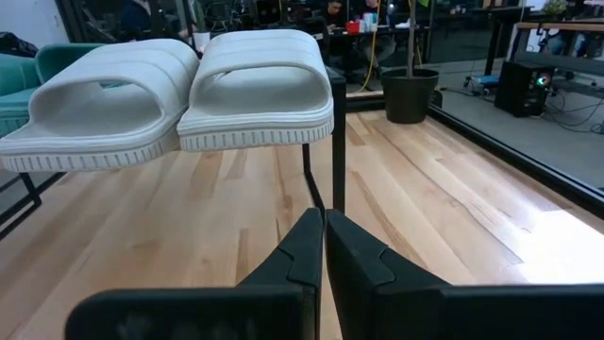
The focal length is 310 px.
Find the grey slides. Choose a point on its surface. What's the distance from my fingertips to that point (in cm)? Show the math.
Where the fingertips would meet: at (330, 220), depth ≈ 10.9 cm
Grey slides: at (260, 86), depth ≈ 22.1 cm
Ahead = object depth - fingertip depth = 22.1 - 10.9 = 11.2 cm
Right of the fingertips ≈ -4.0 cm
Down from the fingertips ≈ -7.7 cm
Straight-line distance = √(ahead² + right² + down²) = √(11.2² + (-4.0)² + (-7.7)²) = 14.2 cm
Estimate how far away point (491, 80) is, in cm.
407.8
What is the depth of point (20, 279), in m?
0.31
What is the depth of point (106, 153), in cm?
15.3
